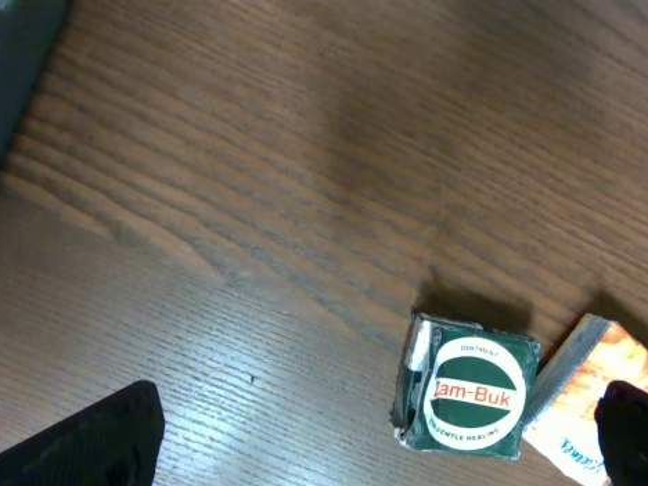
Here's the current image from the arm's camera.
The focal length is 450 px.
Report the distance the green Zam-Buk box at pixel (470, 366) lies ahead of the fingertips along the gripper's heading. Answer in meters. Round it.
0.10 m

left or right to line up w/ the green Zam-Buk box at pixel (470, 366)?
right

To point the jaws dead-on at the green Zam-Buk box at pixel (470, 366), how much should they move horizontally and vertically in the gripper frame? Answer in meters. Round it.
right: 0.05 m; down: 0.07 m

